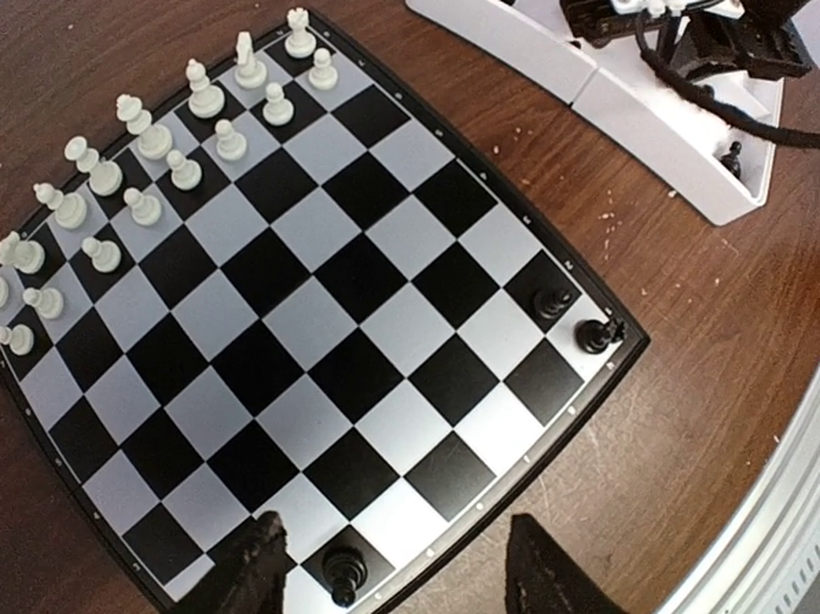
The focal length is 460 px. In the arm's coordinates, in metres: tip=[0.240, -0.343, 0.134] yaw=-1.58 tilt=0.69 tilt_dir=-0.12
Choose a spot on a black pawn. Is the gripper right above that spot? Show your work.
Black pawn: at (345, 572)
Going straight down, the gripper lands at: (376, 480)
Error right in the image ≈ -0.014 m
Error up in the image ≈ -0.041 m
Image right, in the arm's axes = (cos(yaw), sin(yaw)) = (cos(-1.58), sin(-1.58)) = (-0.009, -1.000)
Image up, in the arm's axes = (-sin(yaw), cos(yaw)) = (1.000, -0.009)
Move = error right × image right + error up × image up = -0.014 × (-0.009, -1.000) + (-0.041) × (1.000, -0.009) = (-0.041, 0.014) m
New position = tip + move = (0.240, -0.343) + (-0.041, 0.014) = (0.199, -0.329) m
Distance to move = √((-0.041)² + 0.014²) = 0.043 m
Lined up (within 0.02 m)? 0.043 ≥ 0.02, so no
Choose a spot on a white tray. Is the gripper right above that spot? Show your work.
White tray: at (605, 84)
Going straight down, the gripper lands at: (376, 480)
Error right in the image ≈ 0.127 m
Error up in the image ≈ 0.206 m
Image right, in the arm's axes = (cos(yaw), sin(yaw)) = (cos(-1.58), sin(-1.58)) = (-0.009, -1.000)
Image up, in the arm's axes = (-sin(yaw), cos(yaw)) = (1.000, -0.009)
Move = error right × image right + error up × image up = 0.127 × (-0.009, -1.000) + 0.206 × (1.000, -0.009) = (0.205, -0.129) m
New position = tip + move = (0.240, -0.343) + (0.205, -0.129) = (0.445, -0.472) m
Distance to move = √(0.205² + (-0.129)²) = 0.242 m
Lined up (within 0.02 m)? 0.242 ≥ 0.02, so no
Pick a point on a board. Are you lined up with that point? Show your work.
Board: at (320, 349)
Going straight down, the gripper lands at: (376, 480)
Error right in the image ≈ -0.026 m
Error up in the image ≈ 0.058 m
Image right, in the arm's axes = (cos(yaw), sin(yaw)) = (cos(-1.58), sin(-1.58)) = (-0.009, -1.000)
Image up, in the arm's axes = (-sin(yaw), cos(yaw)) = (1.000, -0.009)
Move = error right × image right + error up × image up = -0.026 × (-0.009, -1.000) + 0.058 × (1.000, -0.009) = (0.058, 0.025) m
New position = tip + move = (0.240, -0.343) + (0.058, 0.025) = (0.298, -0.318) m
Distance to move = √(0.058² + 0.025²) = 0.063 m
Lined up (within 0.02 m)? 0.063 ≥ 0.02, so no
